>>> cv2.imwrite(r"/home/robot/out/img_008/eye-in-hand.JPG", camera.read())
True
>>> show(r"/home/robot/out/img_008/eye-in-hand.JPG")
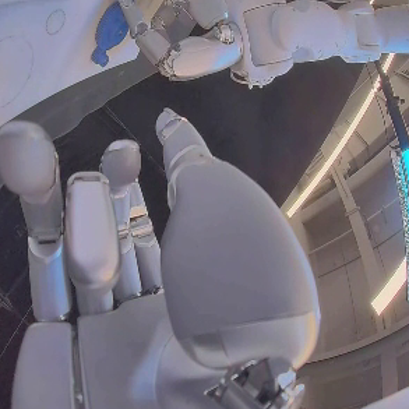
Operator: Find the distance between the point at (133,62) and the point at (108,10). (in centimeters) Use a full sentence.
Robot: The straight-line distance between the point at (133,62) and the point at (108,10) is 22 cm.
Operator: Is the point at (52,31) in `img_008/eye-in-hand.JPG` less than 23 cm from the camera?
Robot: yes
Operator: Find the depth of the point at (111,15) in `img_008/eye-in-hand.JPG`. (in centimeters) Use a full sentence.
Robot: In camera coordinates, the point at (111,15) in `img_008/eye-in-hand.JPG` has a depth of 17 cm.
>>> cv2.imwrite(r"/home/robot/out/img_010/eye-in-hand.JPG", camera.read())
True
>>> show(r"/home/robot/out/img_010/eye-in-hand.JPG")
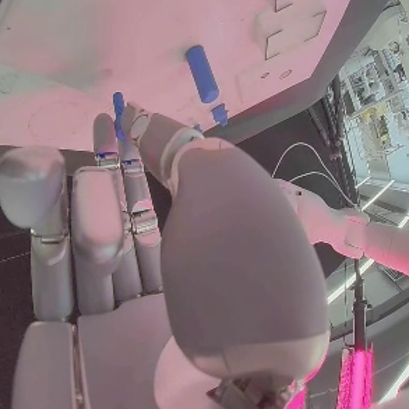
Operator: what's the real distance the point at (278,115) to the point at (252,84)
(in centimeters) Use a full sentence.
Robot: In the real scene, the point at (278,115) and the point at (252,84) are separated by 38 cm, point to point.
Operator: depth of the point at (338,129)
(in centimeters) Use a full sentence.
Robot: The point at (338,129) sits 65 cm from the camera.
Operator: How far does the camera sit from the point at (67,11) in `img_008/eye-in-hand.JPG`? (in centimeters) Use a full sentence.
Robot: The point at (67,11) in `img_008/eye-in-hand.JPG` is at a depth of 11 cm.
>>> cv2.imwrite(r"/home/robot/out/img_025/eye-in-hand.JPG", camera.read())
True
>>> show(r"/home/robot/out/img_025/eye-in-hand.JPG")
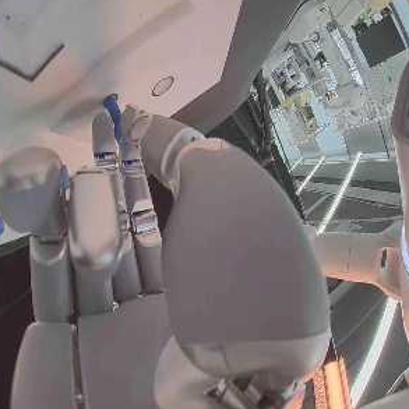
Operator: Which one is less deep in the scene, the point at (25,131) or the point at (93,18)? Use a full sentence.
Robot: In this photo, of the point at (25,131) and the point at (93,18), the one closer to the camera is the point at (93,18).
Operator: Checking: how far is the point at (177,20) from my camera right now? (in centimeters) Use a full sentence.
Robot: The point at (177,20) has a depth from the camera of 9 cm.
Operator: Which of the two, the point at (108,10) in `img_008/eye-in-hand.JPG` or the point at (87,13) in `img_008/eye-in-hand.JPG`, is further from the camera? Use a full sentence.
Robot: Depth comparison of the point at (108,10) in `img_008/eye-in-hand.JPG` and the point at (87,13) in `img_008/eye-in-hand.JPG`: the farther is the point at (108,10) in `img_008/eye-in-hand.JPG`.
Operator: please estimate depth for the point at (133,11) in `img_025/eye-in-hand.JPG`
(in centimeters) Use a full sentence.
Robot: Along the camera's viewing axis, the point at (133,11) in `img_025/eye-in-hand.JPG` is 7 cm out.
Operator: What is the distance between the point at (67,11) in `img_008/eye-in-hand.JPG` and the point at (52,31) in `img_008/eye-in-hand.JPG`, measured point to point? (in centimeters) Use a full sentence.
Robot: The point at (67,11) in `img_008/eye-in-hand.JPG` and the point at (52,31) in `img_008/eye-in-hand.JPG` are 2 cm apart.
